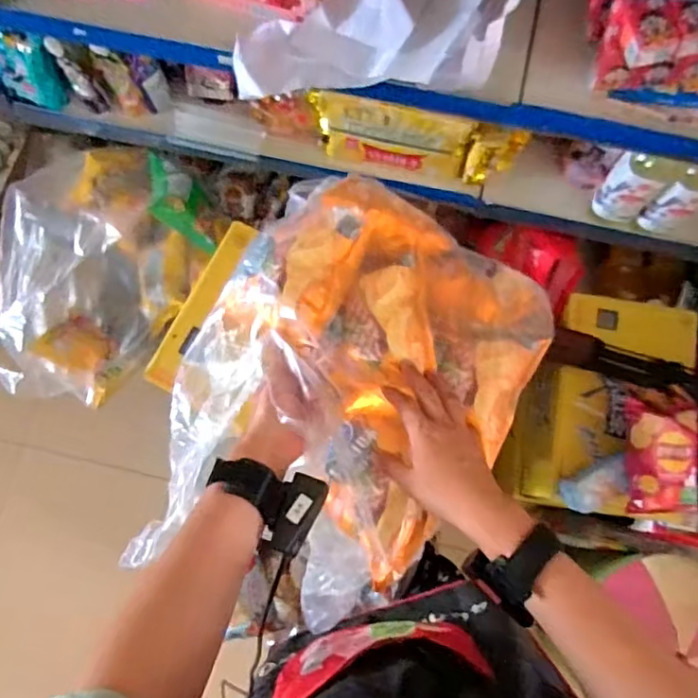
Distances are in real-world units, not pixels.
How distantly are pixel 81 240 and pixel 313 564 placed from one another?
0.73 metres

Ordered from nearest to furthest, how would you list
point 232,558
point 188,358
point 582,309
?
point 232,558 < point 188,358 < point 582,309

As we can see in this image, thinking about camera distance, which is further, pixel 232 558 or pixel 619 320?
pixel 619 320

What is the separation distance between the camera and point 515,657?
1.811ft

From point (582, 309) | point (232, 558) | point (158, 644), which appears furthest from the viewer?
point (582, 309)

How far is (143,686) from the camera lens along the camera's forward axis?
1.275ft

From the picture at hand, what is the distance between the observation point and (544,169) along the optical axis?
1026 millimetres

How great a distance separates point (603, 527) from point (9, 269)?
1.31 metres

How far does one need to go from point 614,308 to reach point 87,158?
3.499 ft

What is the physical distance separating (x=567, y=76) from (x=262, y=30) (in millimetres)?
444

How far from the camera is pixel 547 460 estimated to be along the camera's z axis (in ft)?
3.55

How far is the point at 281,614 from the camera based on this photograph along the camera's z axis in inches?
43.00

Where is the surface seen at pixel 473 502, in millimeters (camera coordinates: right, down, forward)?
(104, 128, 474)

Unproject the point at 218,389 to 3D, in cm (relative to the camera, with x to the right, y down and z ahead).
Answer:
(-14.9, 4.6, 65.1)

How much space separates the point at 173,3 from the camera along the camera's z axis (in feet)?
3.13

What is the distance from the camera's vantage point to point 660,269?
1.24 meters

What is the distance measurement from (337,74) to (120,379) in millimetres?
707

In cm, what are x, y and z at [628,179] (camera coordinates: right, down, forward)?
(44.3, -26.9, 90.3)

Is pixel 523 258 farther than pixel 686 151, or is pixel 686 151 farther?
pixel 523 258

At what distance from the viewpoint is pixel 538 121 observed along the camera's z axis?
81.6 centimetres

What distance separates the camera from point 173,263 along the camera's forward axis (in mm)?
1178

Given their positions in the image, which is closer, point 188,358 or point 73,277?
point 188,358

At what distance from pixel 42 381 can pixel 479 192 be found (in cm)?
92.4
